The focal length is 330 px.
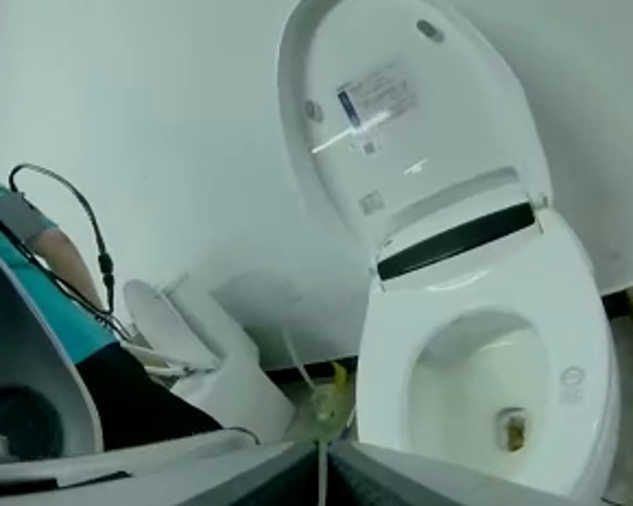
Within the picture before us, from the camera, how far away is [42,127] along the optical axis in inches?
39.25

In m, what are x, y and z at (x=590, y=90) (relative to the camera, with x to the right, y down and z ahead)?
(0.493, -0.312, 0.470)

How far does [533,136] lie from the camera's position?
434 mm

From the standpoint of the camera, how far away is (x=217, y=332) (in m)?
1.091

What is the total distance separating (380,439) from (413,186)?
441mm

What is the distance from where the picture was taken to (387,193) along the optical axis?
629mm

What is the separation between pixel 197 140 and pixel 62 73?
1.882 feet

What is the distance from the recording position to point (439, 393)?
0.549 m

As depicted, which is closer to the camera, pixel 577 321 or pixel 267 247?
pixel 577 321

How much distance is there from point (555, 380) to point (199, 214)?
3.105 feet

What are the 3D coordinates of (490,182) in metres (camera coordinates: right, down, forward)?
(0.301, -0.129, 0.532)

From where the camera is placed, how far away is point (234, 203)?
905 millimetres

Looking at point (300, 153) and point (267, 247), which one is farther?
point (267, 247)

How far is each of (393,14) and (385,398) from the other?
0.638 metres

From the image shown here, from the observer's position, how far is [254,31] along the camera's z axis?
24.97 inches

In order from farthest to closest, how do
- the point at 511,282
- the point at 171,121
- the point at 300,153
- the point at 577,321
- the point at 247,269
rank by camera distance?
the point at 247,269 → the point at 171,121 → the point at 300,153 → the point at 511,282 → the point at 577,321

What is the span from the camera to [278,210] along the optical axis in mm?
872

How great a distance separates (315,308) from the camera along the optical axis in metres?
1.041

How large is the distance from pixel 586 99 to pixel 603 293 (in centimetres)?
46.0

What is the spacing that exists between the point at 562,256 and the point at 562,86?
1.111 ft

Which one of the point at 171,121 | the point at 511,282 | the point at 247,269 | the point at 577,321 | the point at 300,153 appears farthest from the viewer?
the point at 247,269

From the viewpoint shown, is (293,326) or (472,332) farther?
(293,326)

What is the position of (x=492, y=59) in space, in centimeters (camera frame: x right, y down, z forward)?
(26.0, -29.7, 43.0)
